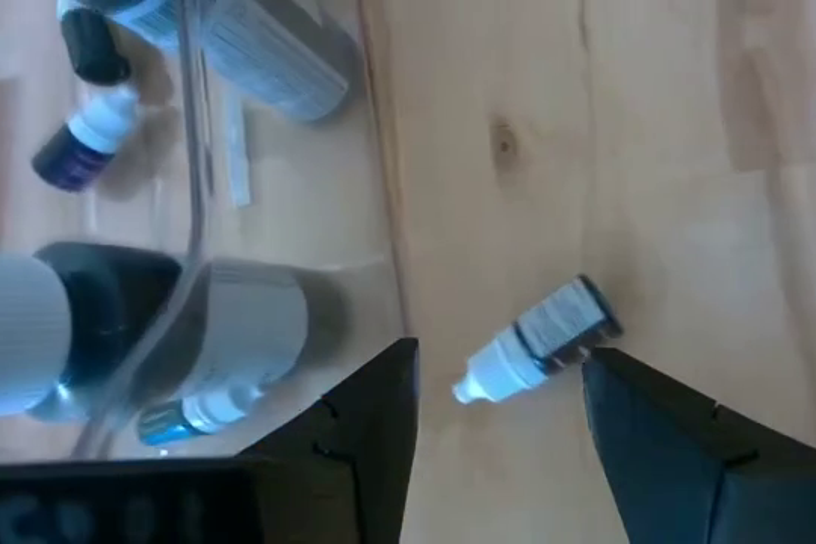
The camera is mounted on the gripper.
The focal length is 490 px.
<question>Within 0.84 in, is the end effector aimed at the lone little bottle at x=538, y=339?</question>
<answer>yes</answer>
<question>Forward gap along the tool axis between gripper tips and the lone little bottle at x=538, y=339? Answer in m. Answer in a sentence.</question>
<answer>Moving straight along its axis, the tool tip reaches the level of the lone little bottle at x=538, y=339 after 0.015 m.</answer>
